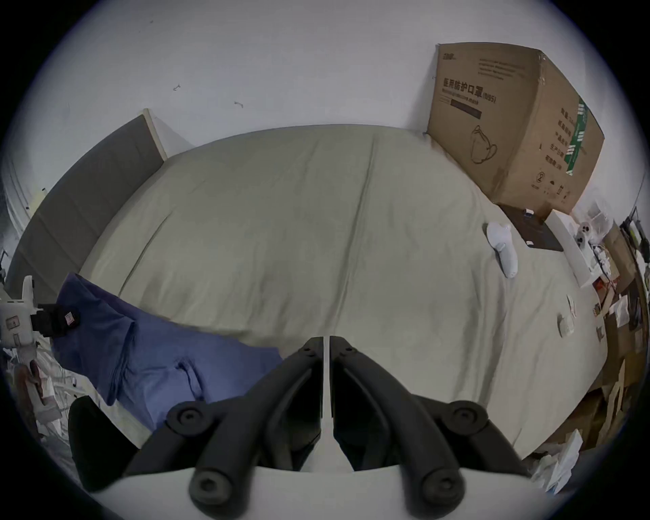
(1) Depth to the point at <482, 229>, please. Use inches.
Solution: 13.1 inches
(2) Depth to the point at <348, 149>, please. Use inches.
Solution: 21.6 inches
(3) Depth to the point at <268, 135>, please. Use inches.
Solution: 27.8 inches
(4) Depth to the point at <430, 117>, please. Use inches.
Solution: 26.5 inches
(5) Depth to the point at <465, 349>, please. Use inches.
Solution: 7.9 inches
